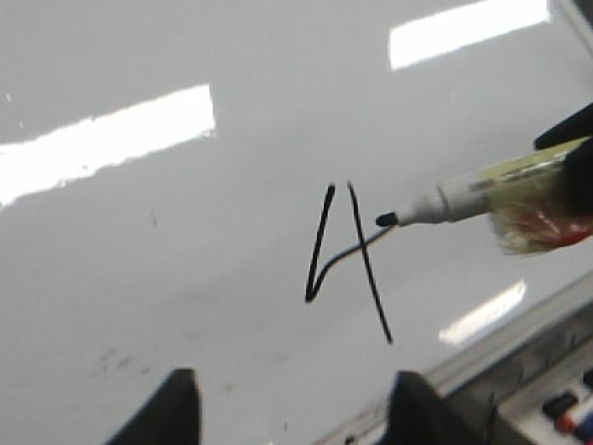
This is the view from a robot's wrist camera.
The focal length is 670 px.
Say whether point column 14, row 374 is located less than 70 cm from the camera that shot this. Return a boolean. true
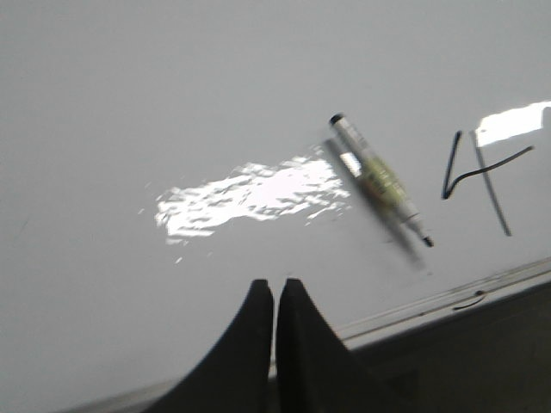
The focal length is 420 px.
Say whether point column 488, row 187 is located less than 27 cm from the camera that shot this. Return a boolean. false
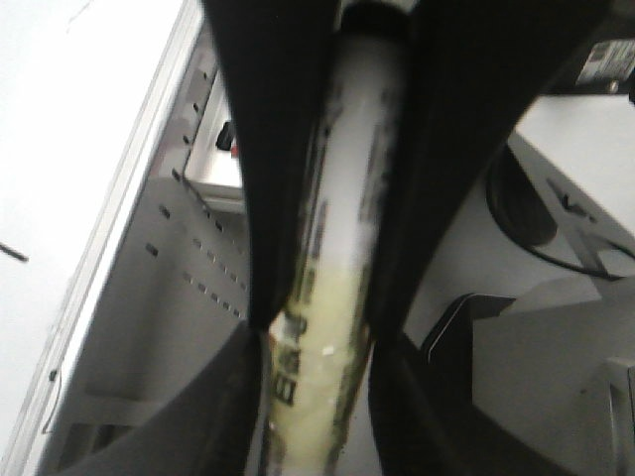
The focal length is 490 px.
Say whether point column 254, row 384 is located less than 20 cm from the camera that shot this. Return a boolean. true
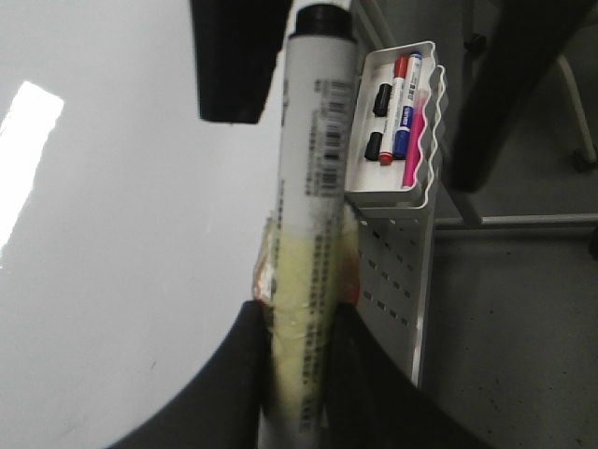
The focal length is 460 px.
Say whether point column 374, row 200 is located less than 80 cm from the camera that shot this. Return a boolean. true
